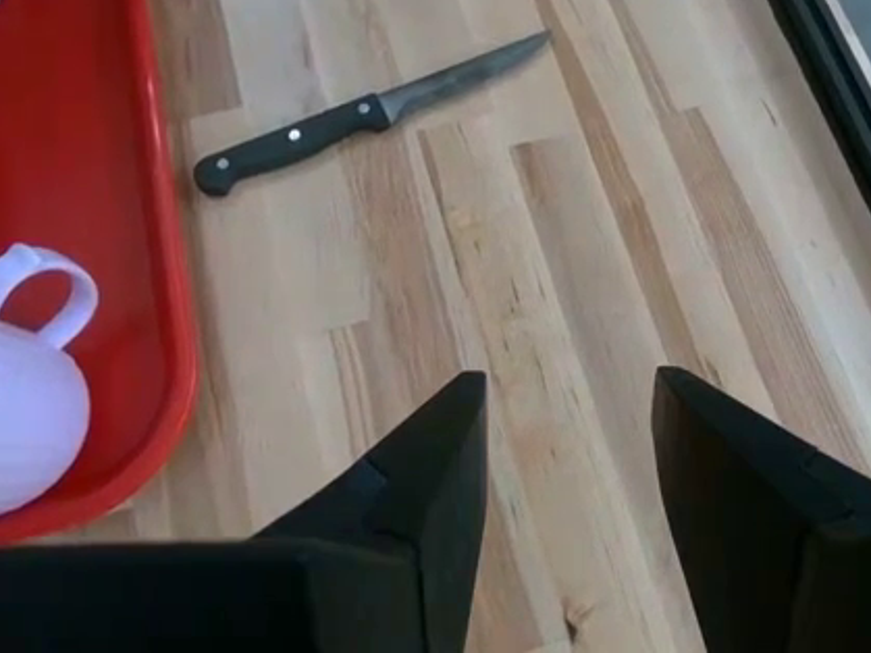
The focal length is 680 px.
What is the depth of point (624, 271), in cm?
35.7
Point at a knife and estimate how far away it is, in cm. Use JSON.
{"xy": [271, 152], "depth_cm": 35.3}
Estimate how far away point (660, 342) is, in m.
0.347
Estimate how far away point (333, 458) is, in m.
0.321
